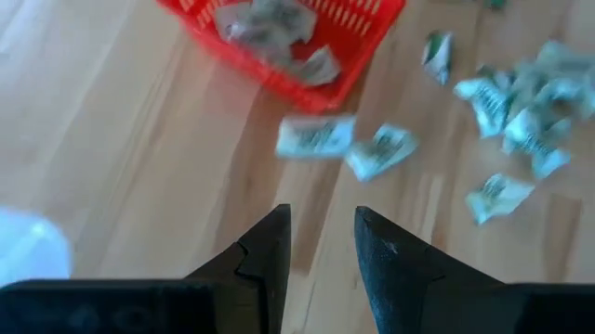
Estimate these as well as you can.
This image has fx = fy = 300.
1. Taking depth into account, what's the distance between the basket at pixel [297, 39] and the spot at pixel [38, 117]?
22.6 centimeters.
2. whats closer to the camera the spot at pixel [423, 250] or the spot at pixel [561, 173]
The spot at pixel [423, 250].
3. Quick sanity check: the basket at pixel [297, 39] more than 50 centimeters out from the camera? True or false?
False.
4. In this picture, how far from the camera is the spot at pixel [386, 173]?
25.5 centimeters.
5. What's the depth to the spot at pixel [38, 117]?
24.4 centimeters.
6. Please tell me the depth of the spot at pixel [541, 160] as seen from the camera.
24.9 centimeters.
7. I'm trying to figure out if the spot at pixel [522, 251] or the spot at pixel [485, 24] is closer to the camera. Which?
The spot at pixel [522, 251].
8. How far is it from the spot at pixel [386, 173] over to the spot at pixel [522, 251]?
13.1 centimeters.
